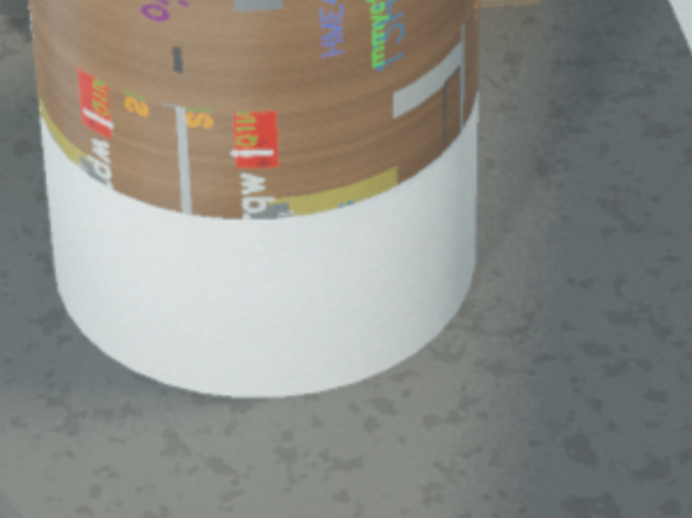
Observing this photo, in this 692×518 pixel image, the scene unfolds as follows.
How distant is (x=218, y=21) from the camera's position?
0.49 metres

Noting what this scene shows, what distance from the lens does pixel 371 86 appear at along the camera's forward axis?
0.51 metres

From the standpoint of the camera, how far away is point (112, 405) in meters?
0.54

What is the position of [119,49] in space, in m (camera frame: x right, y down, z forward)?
(-0.036, -0.033, 0.502)

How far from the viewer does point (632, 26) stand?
622 millimetres

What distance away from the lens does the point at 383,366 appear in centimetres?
54.8

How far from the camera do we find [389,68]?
50.7cm

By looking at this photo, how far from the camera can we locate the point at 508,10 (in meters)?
0.63

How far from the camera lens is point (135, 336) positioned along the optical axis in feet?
1.78

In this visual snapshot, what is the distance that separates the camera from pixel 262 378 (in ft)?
1.78
